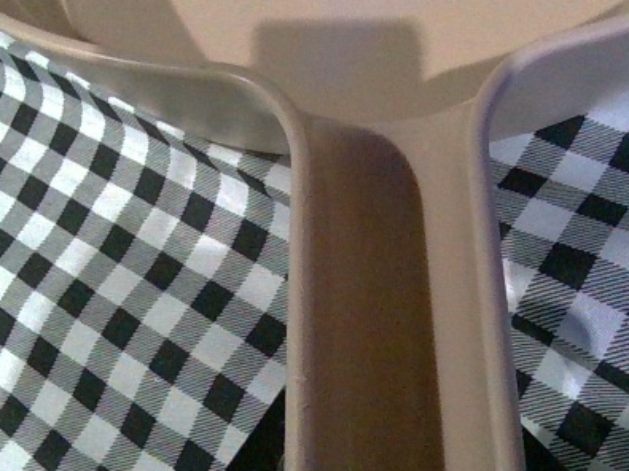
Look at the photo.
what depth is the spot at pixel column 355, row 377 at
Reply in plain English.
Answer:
In this image, the depth of the spot at pixel column 355, row 377 is roughly 8.8 centimetres.
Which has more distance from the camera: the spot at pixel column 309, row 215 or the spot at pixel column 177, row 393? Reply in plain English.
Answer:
Seen from the camera, of the spot at pixel column 177, row 393 and the spot at pixel column 309, row 215 the further one is the spot at pixel column 177, row 393.
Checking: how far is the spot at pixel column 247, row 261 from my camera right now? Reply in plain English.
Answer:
Seen from the camera, the spot at pixel column 247, row 261 lies at a depth of 18.2 centimetres.
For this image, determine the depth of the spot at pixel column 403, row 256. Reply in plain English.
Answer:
The spot at pixel column 403, row 256 has a depth from the camera of 9.8 centimetres.
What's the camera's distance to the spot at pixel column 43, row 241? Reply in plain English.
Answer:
The depth of the spot at pixel column 43, row 241 is 20.8 centimetres.
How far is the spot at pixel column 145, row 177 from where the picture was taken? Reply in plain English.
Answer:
The spot at pixel column 145, row 177 is at a depth of 20.2 centimetres.
